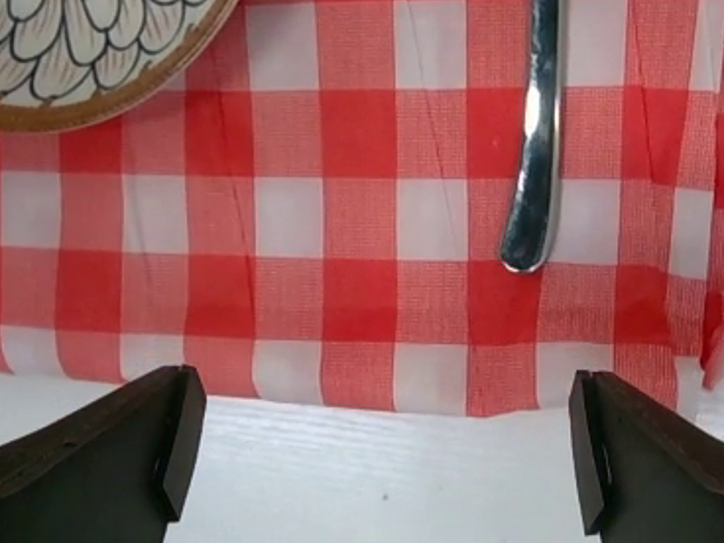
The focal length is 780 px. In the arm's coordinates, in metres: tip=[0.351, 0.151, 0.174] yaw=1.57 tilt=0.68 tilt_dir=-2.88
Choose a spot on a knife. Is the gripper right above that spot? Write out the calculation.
Knife: pixel (538, 215)
Going straight down, the gripper lands at: (484, 257)
Gap right in the picture ~ 0.019 m
Gap up in the picture ~ 0.016 m
Picture right, in the arm's axes = (cos(yaw), sin(yaw)) = (cos(1.57), sin(1.57)) = (0.001, 1.000)
Picture up, in the arm's axes = (-sin(yaw), cos(yaw)) = (-1.000, 0.001)
Move = gap right * picture right + gap up * picture up = 0.019 * (0.001, 1.000) + 0.016 * (-1.000, 0.001) = (-0.016, 0.019) m
New position = tip + move = (0.351, 0.151) + (-0.016, 0.019) = (0.335, 0.170) m
Length of the move = sqrt((-0.016)**2 + 0.019**2) = 0.025 m
Lined up (within 0.02 m)? 0.025 >= 0.02, so no
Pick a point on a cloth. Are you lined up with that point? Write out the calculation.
Cloth: pixel (280, 225)
Going straight down, the gripper lands at: (484, 257)
Gap right in the picture ~ -0.080 m
Gap up in the picture ~ 0.010 m
Picture right, in the arm's axes = (cos(yaw), sin(yaw)) = (cos(1.57), sin(1.57)) = (0.001, 1.000)
Picture up, in the arm's axes = (-sin(yaw), cos(yaw)) = (-1.000, 0.001)
Move = gap right * picture right + gap up * picture up = -0.080 * (0.001, 1.000) + 0.010 * (-1.000, 0.001) = (-0.010, -0.080) m
New position = tip + move = (0.351, 0.151) + (-0.010, -0.080) = (0.341, 0.071) m
Length of the move = sqrt((-0.010)**2 + (-0.080)**2) = 0.081 m
Lined up (within 0.02 m)? 0.081 >= 0.02, so no
